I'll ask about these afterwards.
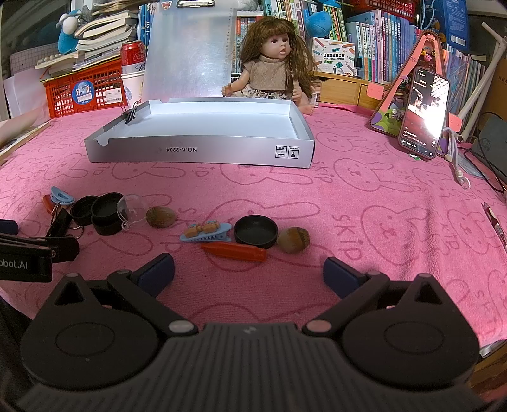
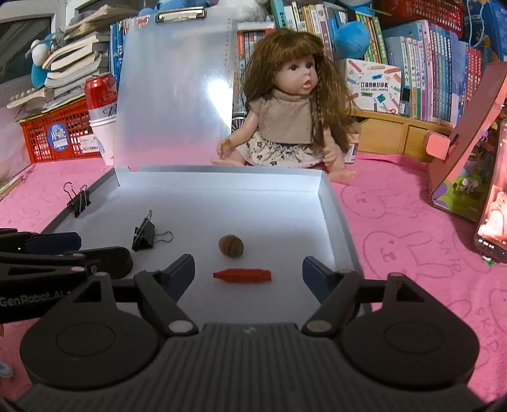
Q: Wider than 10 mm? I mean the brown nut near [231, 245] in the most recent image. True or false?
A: True
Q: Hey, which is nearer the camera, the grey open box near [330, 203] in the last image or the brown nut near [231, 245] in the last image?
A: The brown nut
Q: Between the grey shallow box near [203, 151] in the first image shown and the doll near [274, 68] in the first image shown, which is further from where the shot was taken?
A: The doll
